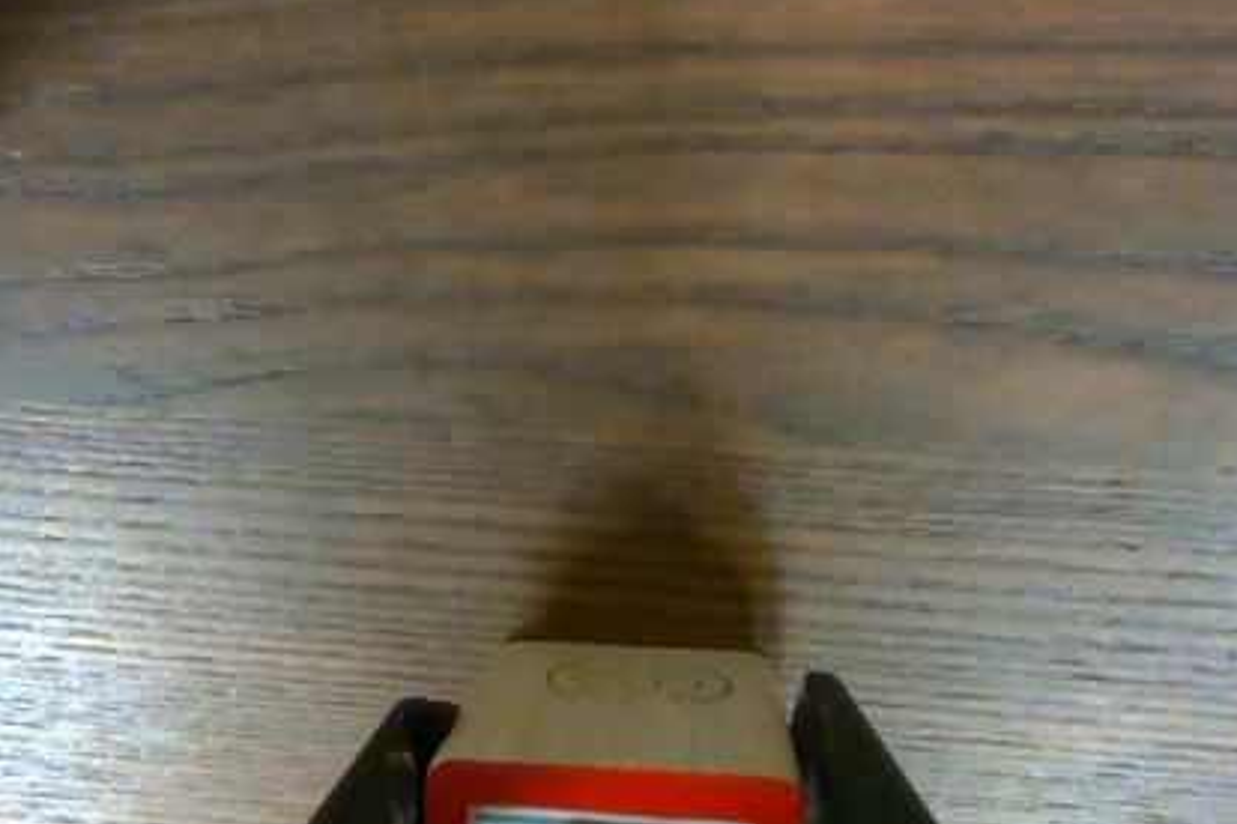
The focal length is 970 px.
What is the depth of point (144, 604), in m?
0.110
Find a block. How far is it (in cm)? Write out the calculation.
Position in the image: (617, 804)
Edges: (428, 792), (802, 792)
Size in the image = 802 - 428 = 374 px
Real size ≈ 3.0 cm
Depth = focal length · real size / size in the image = 970 · 3.0 / 374 = 7.8 cm
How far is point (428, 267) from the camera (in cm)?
9.5
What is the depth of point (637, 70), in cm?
8.8
